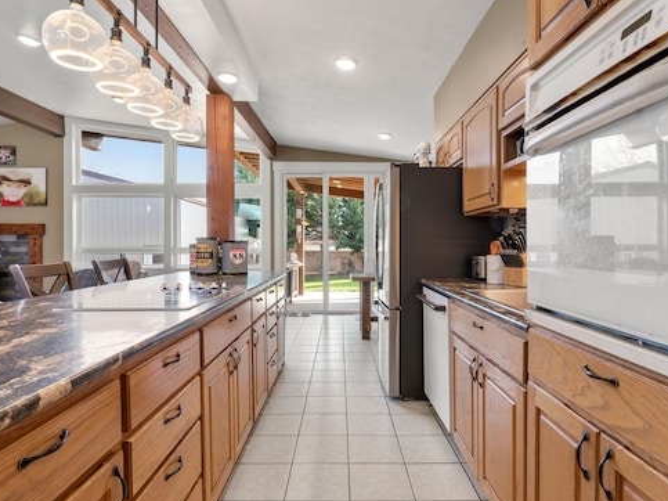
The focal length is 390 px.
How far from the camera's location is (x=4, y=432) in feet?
1.84

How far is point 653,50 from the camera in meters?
0.68

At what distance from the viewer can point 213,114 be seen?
3.51 meters

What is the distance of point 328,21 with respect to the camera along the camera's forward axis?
267cm

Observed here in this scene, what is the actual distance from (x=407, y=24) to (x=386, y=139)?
2.73 metres

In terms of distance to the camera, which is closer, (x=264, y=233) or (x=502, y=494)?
(x=502, y=494)

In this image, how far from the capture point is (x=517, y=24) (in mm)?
1908

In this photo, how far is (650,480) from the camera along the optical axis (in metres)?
0.65

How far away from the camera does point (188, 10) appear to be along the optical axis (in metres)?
2.35

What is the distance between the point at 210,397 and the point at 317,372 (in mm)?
1935

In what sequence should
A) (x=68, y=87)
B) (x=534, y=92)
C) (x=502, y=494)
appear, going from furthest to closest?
(x=68, y=87) > (x=502, y=494) > (x=534, y=92)

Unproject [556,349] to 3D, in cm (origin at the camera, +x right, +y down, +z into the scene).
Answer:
(58, 26, 97)

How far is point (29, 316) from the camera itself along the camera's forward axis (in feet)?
4.09

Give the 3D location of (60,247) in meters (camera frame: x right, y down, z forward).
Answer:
(-4.24, -0.04, 6.27)

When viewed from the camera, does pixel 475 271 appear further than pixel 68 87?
No

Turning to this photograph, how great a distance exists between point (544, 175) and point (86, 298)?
5.75 ft

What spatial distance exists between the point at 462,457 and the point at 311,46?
9.79 ft

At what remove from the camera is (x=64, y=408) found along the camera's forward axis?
2.26ft

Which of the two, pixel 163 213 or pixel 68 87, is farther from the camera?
pixel 163 213

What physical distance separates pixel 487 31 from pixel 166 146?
5340 mm

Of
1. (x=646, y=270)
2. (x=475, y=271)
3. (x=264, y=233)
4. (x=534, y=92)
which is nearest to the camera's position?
(x=646, y=270)

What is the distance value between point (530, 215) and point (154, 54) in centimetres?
260

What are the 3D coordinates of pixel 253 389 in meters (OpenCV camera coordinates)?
(-0.44, 0.78, 2.15)
